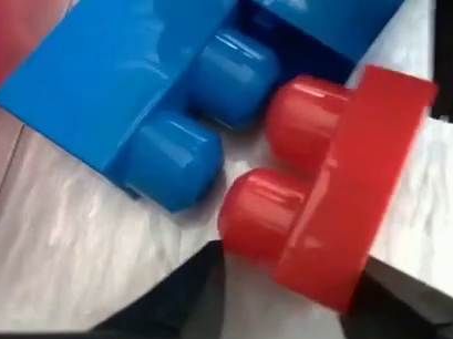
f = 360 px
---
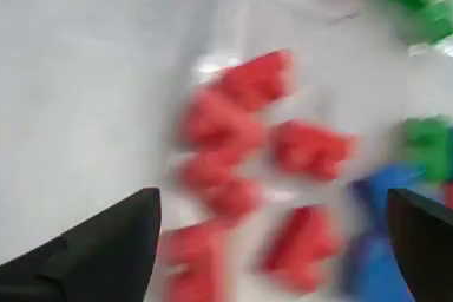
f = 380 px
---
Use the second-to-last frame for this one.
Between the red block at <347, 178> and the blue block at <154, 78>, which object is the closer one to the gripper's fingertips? The red block.
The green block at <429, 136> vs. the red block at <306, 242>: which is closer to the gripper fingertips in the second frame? The red block.
